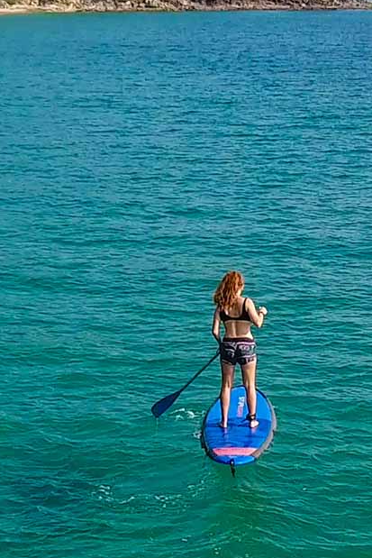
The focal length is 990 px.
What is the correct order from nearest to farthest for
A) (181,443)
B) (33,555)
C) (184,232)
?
1. (33,555)
2. (181,443)
3. (184,232)

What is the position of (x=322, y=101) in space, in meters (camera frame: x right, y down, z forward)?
(9.81, -12.77, 72.00)

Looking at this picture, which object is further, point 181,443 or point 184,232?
point 184,232

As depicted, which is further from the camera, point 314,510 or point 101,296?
point 101,296

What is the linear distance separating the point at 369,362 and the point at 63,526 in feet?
31.1

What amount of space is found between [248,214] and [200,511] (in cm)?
2203

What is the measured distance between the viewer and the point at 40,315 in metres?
26.8

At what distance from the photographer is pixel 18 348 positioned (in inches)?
958

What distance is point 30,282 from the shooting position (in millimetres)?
29555

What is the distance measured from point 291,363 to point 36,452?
7012 millimetres

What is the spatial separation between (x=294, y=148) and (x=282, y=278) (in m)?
23.6

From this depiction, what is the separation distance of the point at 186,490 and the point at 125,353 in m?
6.64

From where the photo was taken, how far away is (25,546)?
16075 mm

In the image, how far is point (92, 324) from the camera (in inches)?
1024

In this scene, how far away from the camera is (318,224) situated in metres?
36.5

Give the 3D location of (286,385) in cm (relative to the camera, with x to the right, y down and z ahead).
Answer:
(227, 240, 2224)

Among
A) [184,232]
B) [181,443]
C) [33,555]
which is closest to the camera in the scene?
[33,555]

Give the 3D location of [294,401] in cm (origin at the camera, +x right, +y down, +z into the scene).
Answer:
(236, 266, 2136)

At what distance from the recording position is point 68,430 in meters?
20.1

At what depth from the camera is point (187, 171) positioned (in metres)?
46.2

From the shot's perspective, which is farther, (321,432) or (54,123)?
(54,123)

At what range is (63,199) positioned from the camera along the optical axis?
40244 millimetres

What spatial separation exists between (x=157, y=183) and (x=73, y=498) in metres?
27.1
